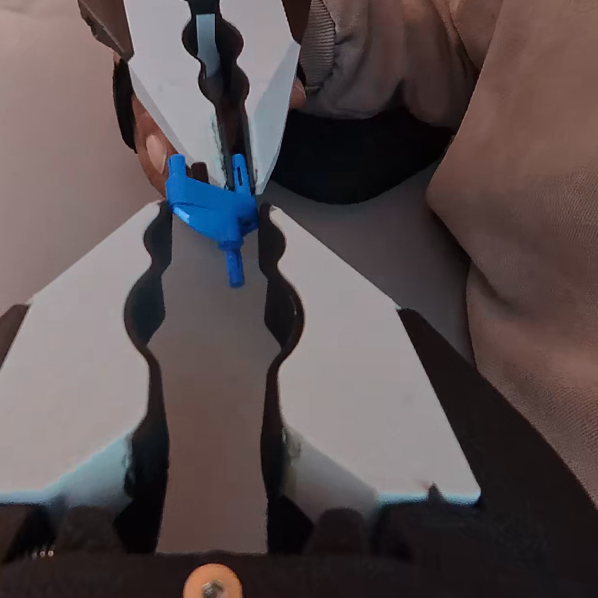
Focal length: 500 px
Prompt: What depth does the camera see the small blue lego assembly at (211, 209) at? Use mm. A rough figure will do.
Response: 132mm.

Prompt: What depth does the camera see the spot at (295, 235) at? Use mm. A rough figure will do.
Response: 117mm.

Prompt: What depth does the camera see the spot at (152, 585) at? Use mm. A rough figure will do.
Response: 52mm.

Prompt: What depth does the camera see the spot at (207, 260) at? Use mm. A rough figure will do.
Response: 245mm.

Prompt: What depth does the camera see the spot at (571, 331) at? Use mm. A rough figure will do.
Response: 228mm.

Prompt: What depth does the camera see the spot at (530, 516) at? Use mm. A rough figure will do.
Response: 70mm.

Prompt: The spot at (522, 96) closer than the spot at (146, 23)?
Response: No.

